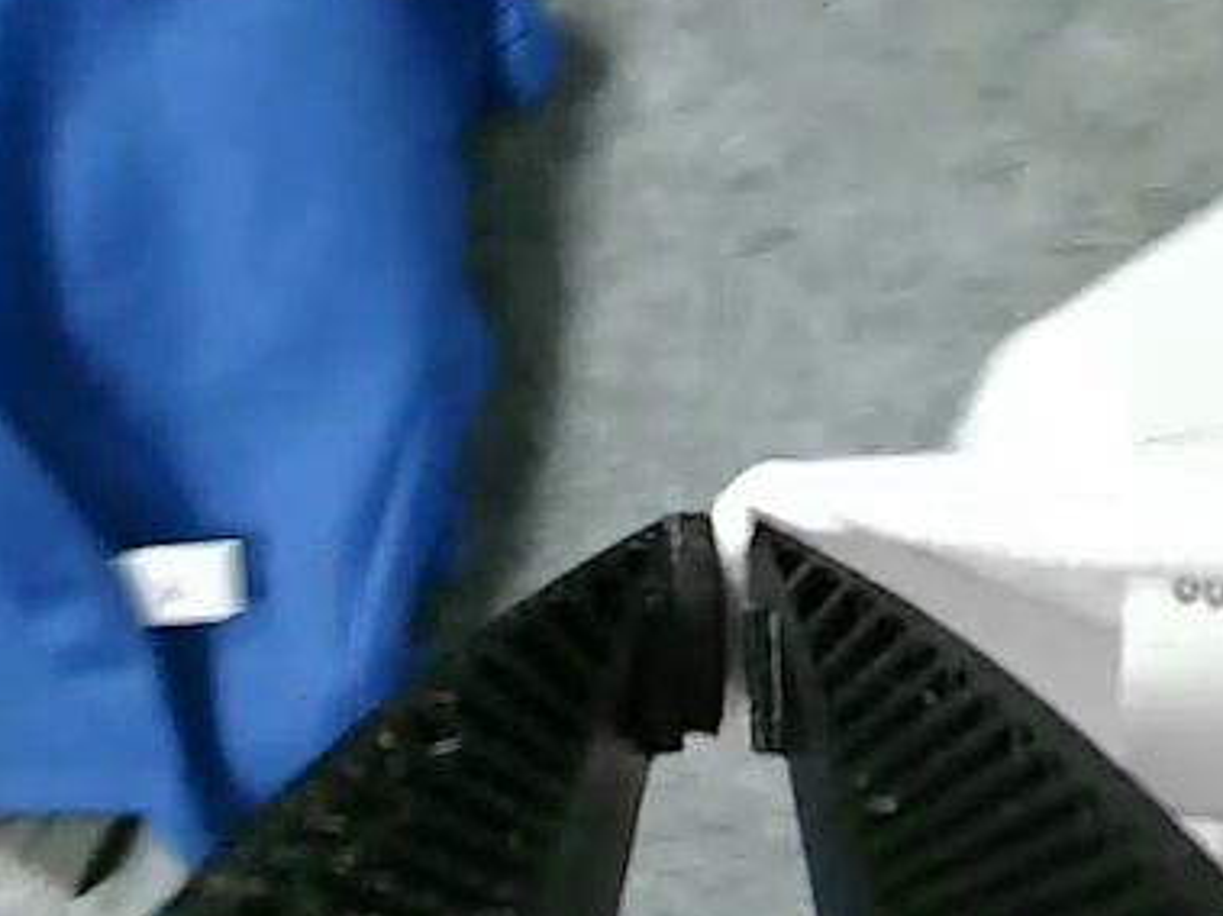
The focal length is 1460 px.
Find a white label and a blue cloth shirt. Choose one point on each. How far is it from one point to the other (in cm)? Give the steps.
White label: pixel (185, 582), depth ≈ 24.3 cm
Blue cloth shirt: pixel (114, 211), depth ≈ 24.7 cm
Gap across the image ≈ 6.3 cm
Depth gap = 24.7 - 24.3 = 0.4 cm
Distance = √(gap across the image² + depth gap²) = √(6.3² + 0.4²) = 6.3 cm
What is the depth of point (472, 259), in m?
0.29
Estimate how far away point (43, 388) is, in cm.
24.5
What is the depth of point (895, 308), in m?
0.28
